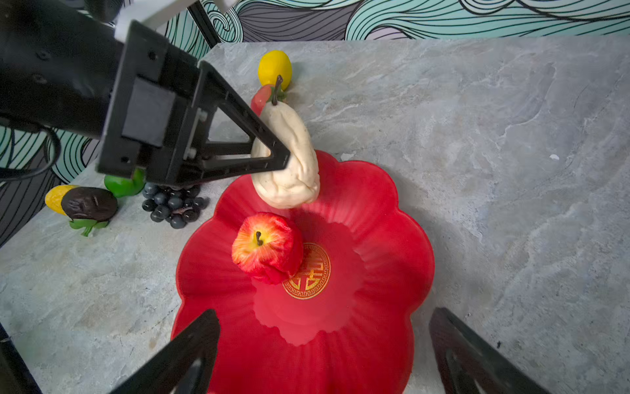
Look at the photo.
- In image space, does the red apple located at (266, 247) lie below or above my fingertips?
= above
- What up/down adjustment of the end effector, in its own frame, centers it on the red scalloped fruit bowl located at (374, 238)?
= 60 millimetres down
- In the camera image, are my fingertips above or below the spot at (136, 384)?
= above
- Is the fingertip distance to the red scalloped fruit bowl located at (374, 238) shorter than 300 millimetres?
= yep
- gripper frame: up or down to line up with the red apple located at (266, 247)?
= down
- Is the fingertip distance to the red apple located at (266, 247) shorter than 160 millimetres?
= yep
